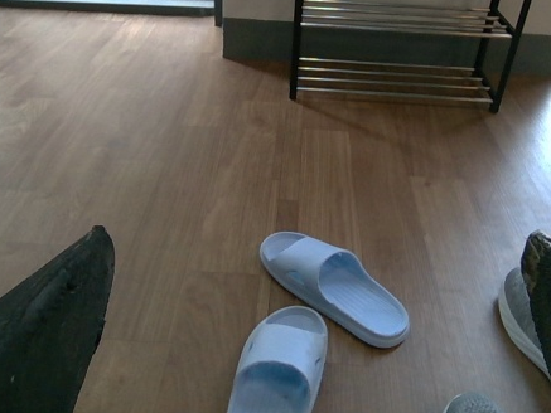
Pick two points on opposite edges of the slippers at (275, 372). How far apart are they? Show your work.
Real size ≈ 9.5 cm
Endpoints: (238, 364), (321, 383)
Size in pixels = sqrt((321 - 238)^2 + (383 - 364)^2) = 85 px
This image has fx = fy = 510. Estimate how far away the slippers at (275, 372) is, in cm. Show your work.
Depth = focal length * real size / size in pixels = 510 * 9.5 / 85 = 57.0 cm
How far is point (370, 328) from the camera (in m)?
0.638
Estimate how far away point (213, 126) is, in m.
1.089
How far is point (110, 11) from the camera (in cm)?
175.3
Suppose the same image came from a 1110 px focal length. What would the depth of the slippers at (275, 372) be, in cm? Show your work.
Depth = focal length * real size / size in pixels = 1110 * 9.5 / 85 = 124.1 cm
